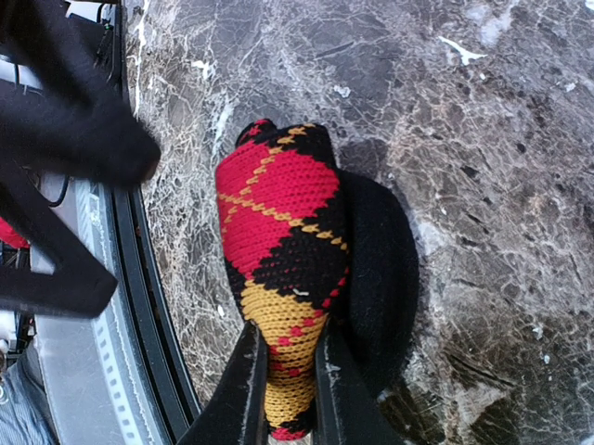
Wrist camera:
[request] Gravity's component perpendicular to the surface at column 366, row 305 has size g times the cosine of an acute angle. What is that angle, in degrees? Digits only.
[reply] 31
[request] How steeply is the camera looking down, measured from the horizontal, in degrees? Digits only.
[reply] 54
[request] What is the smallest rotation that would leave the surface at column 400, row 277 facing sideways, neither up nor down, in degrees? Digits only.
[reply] 24
